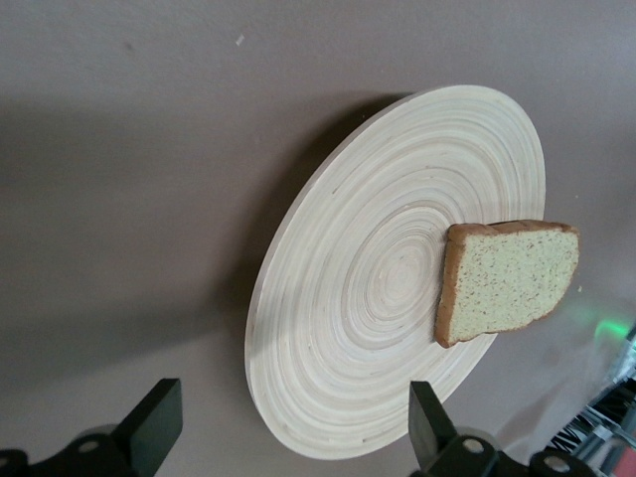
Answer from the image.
The spot at (106, 47) sits 6 inches from the camera.
Of the plate near (397, 288) and the spot at (227, 372), the one in front from the camera's view is the spot at (227, 372).
Along the camera's viewing axis, the spot at (235, 366) is 10 inches out.
The distance of the spot at (106, 47) from the plate near (397, 288) is about 10 inches.
In the real scene, the spot at (202, 113) and the spot at (545, 46) are separated by 12 inches, point to point.
Between the spot at (460, 414) and the spot at (202, 113), the object deeper in the scene is the spot at (460, 414).
The distance from the camera to the spot at (175, 250) comes out to 8 inches.
From the look of it, the spot at (545, 46) is 13 inches from the camera.
